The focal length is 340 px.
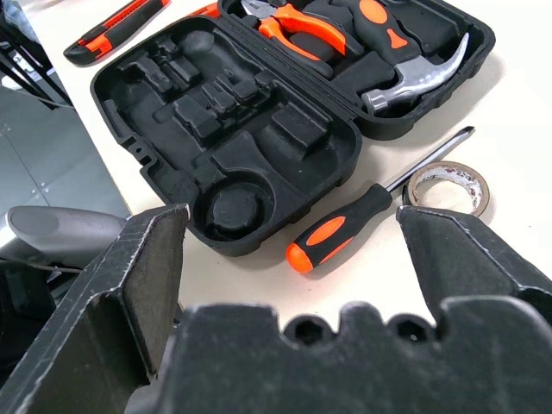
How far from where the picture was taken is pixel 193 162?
0.285m

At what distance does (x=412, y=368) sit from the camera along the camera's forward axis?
42 millimetres

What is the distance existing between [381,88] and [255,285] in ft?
0.604

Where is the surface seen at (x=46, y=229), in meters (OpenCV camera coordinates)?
(-0.301, 0.031, 0.451)

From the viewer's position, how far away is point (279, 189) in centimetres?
24.1

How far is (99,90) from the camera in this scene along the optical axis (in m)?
0.319

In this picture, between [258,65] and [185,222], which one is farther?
[258,65]

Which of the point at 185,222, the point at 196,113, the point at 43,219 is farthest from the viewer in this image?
the point at 43,219

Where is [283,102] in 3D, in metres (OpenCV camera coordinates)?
(0.009, -0.089, 0.293)

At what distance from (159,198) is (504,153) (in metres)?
0.257

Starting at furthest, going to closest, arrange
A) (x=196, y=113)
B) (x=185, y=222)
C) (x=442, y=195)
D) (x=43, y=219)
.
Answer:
(x=43, y=219) → (x=196, y=113) → (x=442, y=195) → (x=185, y=222)

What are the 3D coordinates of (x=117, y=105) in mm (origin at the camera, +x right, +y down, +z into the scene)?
(-147, -96, 324)

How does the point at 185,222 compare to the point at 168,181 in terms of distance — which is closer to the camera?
the point at 185,222

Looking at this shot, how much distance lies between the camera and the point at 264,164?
25.4 cm

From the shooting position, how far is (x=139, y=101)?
1.078ft

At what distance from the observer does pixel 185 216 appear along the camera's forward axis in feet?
0.327

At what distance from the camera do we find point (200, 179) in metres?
0.264

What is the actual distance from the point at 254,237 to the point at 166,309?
0.470 feet

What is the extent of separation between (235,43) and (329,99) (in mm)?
118

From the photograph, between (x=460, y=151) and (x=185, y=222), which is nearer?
(x=185, y=222)

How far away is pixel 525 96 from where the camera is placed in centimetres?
25.4

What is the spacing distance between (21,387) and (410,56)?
1.013 feet

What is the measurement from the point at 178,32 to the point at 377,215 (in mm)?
271
